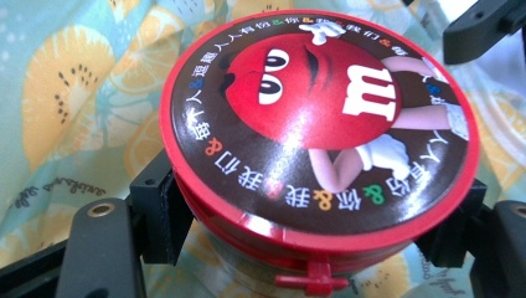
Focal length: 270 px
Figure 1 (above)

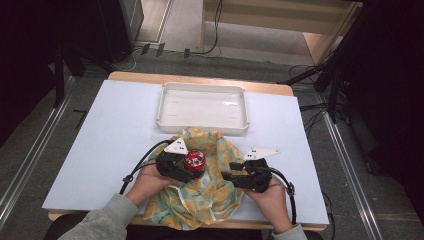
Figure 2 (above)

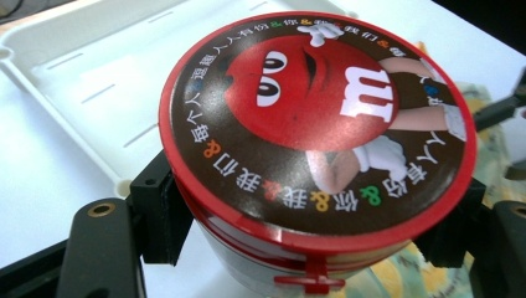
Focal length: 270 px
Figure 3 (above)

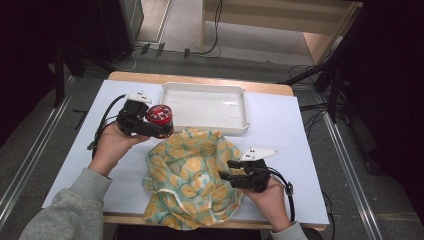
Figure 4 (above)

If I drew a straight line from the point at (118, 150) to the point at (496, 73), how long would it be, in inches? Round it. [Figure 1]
roughly 11 inches
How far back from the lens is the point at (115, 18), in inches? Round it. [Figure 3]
roughly 12 inches
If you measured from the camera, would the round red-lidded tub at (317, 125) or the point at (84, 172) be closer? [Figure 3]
the round red-lidded tub at (317, 125)
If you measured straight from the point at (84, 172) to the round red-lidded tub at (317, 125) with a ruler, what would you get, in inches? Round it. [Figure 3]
roughly 9 inches
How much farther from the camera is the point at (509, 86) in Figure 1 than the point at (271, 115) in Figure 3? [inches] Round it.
6 inches
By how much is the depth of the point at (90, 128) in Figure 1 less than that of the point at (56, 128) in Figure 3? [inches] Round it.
5 inches
